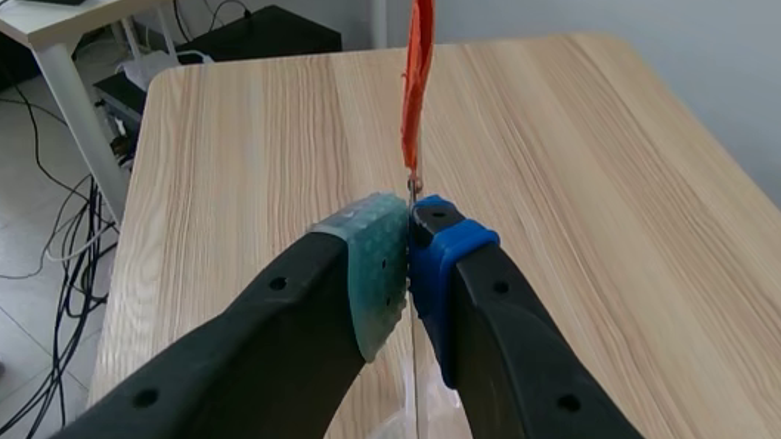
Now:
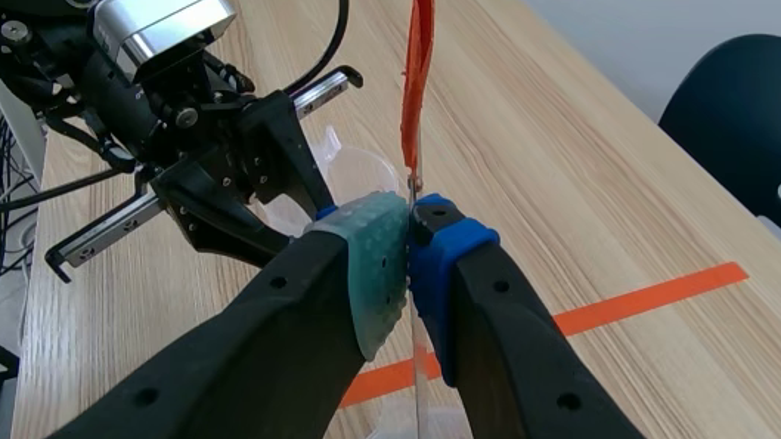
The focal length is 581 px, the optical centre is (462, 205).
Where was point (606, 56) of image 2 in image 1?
[749, 130]
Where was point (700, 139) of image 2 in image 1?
out of view
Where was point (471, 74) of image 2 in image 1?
[609, 203]
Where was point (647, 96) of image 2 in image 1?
out of view
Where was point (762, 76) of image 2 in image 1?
out of view
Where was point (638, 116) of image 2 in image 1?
out of view
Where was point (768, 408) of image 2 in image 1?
out of view
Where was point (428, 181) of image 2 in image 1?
hidden
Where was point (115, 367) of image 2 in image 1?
out of view
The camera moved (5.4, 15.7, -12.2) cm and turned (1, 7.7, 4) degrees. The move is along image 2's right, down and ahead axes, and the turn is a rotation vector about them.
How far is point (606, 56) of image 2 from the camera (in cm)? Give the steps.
In image 1: (749, 130)
Lens distortion: small
Without the rotation = (749, 130) rotated by (-1, -7.7, -4) degrees = (652, 128)
Disparity in y = 128 - 56 = 72 px
Pixels from centre = 128 - 205 = -77 px
Depth = (focal length · move down - pixels from centre · move ahead) / disparity = (581 · 15.7 - (-77) · (-12.2)) / 72 = (9121.7 - 939.4) / 72 = 8182.3 / 72 = 113.6 cm
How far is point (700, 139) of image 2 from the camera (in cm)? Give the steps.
In image 1: out of view, so can't triangulate
Depth by eye ≈ 74.1 cm
